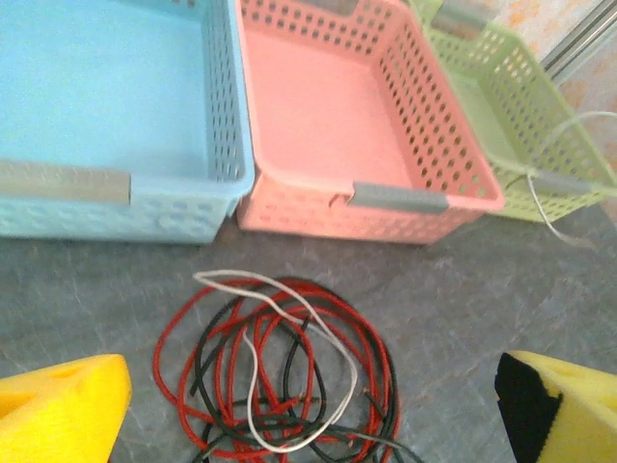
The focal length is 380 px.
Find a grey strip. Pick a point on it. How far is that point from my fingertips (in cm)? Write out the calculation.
Where the fingertips would meet: at (308, 372), depth ~ 9.4 cm
Grey strip: at (22, 178), depth ~ 16.8 cm
Ahead = object depth - fingertip depth = 16.8 - 9.4 = 7.4 cm
Right of the fingertips ~ -12.7 cm
Down from the fingertips ~ -5.9 cm
Distance = sqrt(ahead**2 + right**2 + down**2) = sqrt(7.4**2 + (-12.7)**2 + (-5.9)**2) = 15.8 cm
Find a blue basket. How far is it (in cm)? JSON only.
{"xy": [125, 132], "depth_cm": 29.7}
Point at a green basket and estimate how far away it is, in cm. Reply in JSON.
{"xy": [513, 105], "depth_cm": 53.3}
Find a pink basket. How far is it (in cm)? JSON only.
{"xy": [367, 151], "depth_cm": 40.0}
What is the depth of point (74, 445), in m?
0.076
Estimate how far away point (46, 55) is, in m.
0.306
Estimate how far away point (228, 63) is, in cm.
27.7
